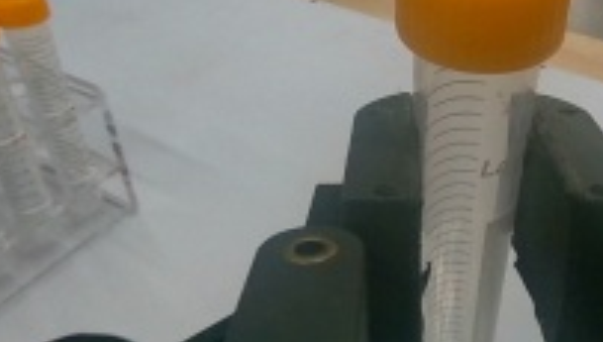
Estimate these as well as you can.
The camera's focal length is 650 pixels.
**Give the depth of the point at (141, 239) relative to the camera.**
Estimated at 0.333 metres.

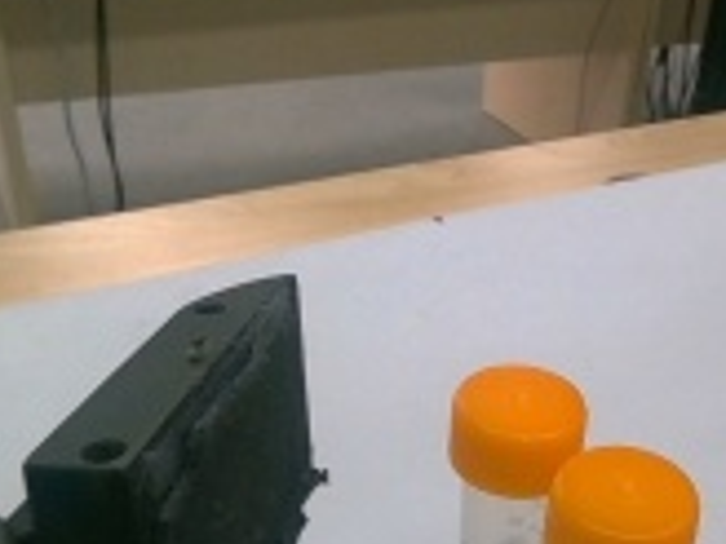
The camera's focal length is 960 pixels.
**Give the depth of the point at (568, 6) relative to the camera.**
Estimated at 1.763 metres.

